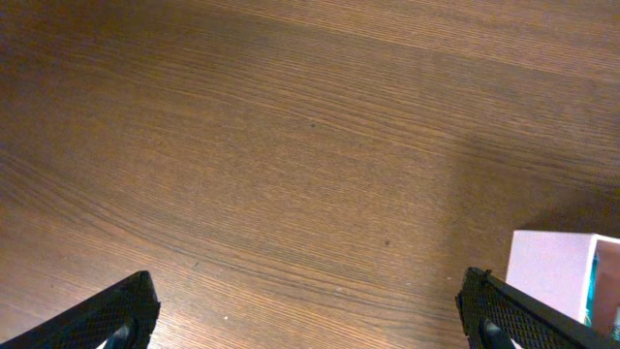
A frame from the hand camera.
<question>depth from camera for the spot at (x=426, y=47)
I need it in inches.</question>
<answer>Approx. 12.7 inches</answer>
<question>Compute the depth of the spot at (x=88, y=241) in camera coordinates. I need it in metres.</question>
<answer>Approx. 0.334 metres</answer>
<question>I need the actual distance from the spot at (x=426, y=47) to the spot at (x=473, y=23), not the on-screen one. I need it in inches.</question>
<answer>Approx. 2.1 inches</answer>
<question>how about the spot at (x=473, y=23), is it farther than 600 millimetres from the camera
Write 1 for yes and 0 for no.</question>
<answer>0</answer>
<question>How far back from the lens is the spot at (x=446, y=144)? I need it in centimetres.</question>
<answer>Approx. 30.3 centimetres</answer>
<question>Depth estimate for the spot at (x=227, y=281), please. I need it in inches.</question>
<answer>Approx. 12.2 inches</answer>
